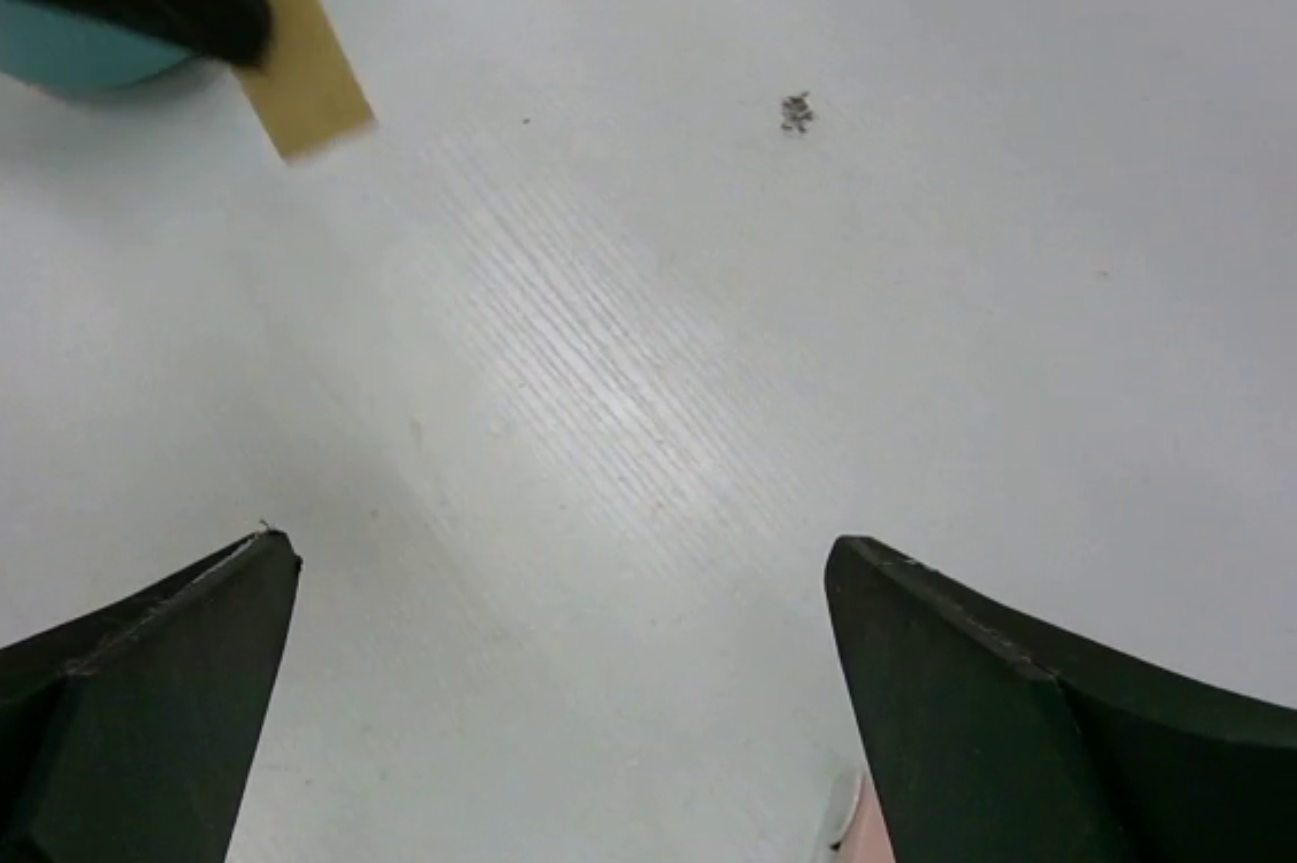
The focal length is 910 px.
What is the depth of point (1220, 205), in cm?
36.4
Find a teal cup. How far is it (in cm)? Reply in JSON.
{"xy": [44, 47], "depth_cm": 35.9}
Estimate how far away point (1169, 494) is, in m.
0.329
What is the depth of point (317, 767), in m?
0.313
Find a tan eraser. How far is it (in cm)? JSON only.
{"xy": [304, 92], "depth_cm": 18.2}
